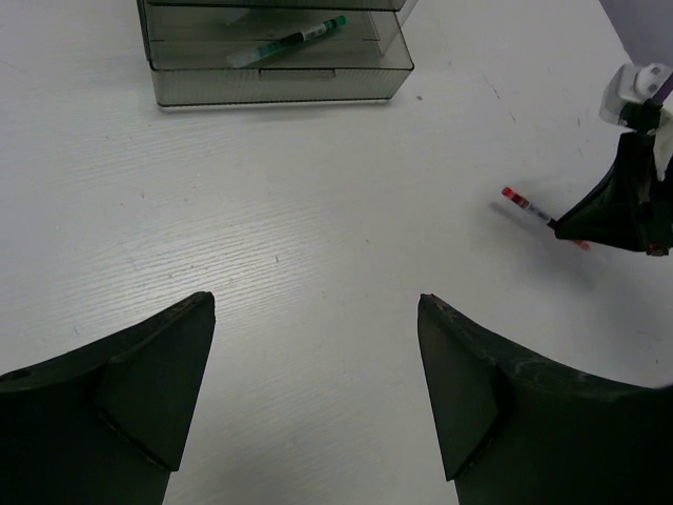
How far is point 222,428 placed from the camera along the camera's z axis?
0.322m

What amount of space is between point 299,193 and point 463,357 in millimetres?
313

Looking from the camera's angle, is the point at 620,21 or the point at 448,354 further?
the point at 620,21

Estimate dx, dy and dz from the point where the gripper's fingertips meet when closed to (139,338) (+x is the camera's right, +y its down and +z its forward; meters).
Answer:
(-0.040, 0.003, -0.051)

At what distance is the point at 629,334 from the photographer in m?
0.468

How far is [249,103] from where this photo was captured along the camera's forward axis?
403mm

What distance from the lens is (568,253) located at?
0.471 metres

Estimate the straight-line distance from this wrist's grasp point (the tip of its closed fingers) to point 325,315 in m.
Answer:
0.223

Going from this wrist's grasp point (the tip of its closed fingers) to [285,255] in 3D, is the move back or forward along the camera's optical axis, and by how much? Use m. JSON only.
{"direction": "forward", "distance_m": 0.224}

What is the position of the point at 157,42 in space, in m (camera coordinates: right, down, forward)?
(-0.162, -0.202, 0.387)

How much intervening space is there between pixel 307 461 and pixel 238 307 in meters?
0.138

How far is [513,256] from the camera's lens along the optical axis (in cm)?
44.8

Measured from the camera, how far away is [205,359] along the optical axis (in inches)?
5.62

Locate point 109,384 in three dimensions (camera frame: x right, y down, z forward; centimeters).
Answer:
(-4.3, 2.5, 8.1)

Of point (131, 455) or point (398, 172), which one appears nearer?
point (131, 455)

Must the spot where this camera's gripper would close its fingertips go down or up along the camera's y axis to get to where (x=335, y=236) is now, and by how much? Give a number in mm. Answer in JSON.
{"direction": "up", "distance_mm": 36}

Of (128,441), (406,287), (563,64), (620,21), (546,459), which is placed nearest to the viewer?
(546,459)

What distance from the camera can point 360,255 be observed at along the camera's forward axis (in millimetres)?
395

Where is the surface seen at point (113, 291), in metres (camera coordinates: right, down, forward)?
(-0.170, 0.028, 0.324)

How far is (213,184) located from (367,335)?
0.194 metres

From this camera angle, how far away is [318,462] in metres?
0.337

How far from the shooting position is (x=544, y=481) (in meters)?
0.065

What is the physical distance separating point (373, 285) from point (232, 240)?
13.6 cm

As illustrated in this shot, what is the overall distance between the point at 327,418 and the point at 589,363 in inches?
11.78

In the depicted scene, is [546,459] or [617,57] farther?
[617,57]

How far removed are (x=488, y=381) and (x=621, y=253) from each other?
0.529 meters

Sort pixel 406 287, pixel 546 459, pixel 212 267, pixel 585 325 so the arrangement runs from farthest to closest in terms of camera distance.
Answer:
pixel 585 325
pixel 406 287
pixel 212 267
pixel 546 459
